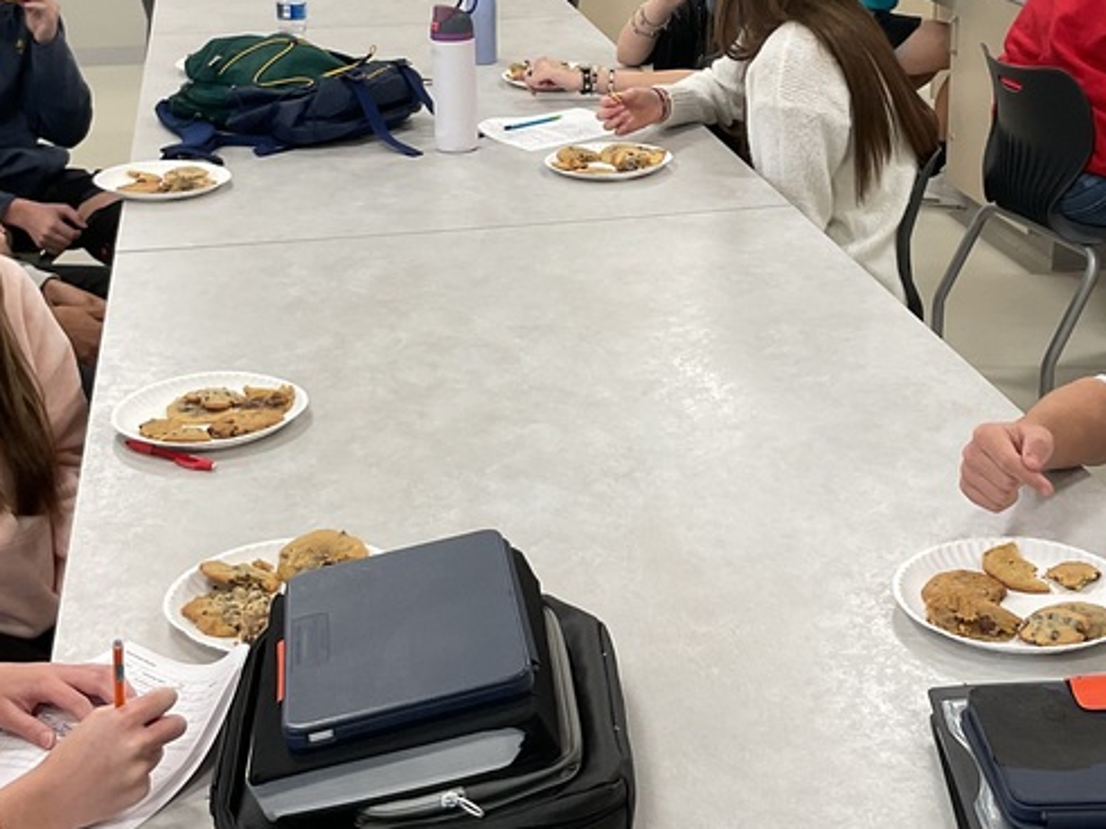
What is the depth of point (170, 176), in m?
3.191
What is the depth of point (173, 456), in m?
2.099
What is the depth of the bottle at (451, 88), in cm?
344.1
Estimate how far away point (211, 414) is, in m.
2.175
